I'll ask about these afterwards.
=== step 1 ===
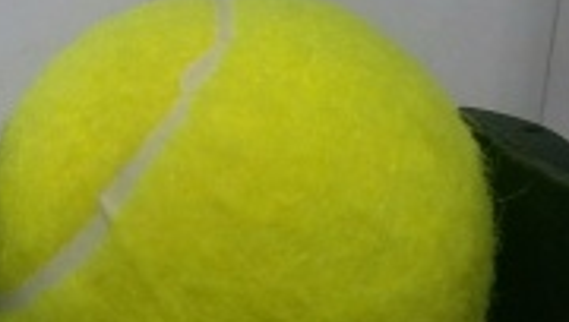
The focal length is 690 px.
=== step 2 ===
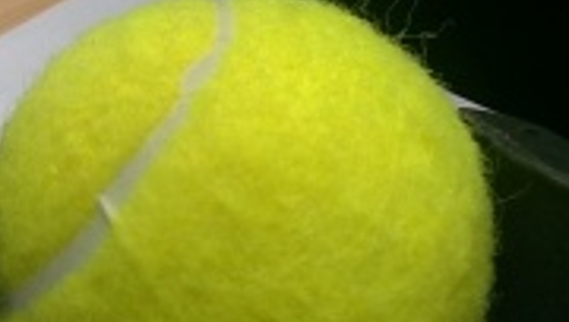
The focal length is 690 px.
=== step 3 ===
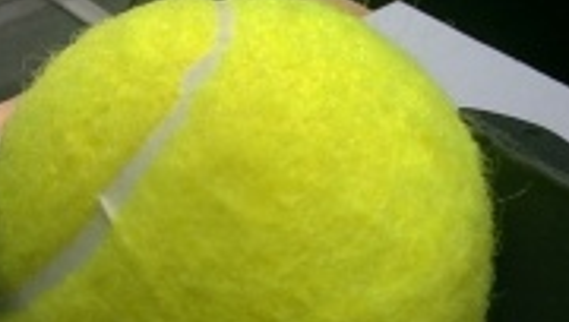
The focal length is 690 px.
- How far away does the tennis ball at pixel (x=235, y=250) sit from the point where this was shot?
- 7.1 cm
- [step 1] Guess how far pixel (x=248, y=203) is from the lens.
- 5.8 cm
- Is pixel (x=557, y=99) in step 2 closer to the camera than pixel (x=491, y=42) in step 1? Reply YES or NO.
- NO
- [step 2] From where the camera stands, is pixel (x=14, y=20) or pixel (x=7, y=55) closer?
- pixel (x=7, y=55)
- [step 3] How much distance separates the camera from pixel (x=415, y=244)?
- 7.7 cm
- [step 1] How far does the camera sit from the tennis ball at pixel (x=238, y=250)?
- 5.7 cm
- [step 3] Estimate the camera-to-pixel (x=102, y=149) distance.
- 7.4 cm
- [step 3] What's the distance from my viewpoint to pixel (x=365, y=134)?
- 7.8 cm
